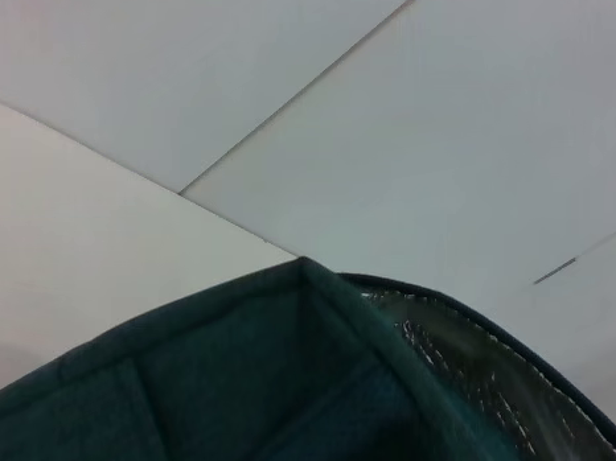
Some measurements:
Q1. the spot at [143, 77] further from lens than the spot at [595, 386]
Answer yes or no.
A1. no

Q2. How do the spot at [606, 275] and the spot at [324, 115] compare, which is closer to the camera?
A2. the spot at [324, 115]

Q3. how far away is the spot at [221, 11] from the camera in this shot
Give it in cm.
A3. about 43.9 centimetres

Q4. Work out which of the spot at [362, 139] and the spot at [525, 287] is closer to the camera.
A4. the spot at [362, 139]

Q5. Find the real distance, not the image one, between the spot at [595, 386] and the spot at [143, 77]. Give it in cm.
A5. about 74.4 centimetres

